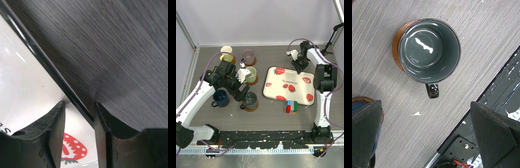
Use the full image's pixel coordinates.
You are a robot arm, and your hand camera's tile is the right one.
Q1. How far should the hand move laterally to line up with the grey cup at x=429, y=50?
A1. 0.2 inches right

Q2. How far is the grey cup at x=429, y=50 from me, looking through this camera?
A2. approximately 11.8 inches

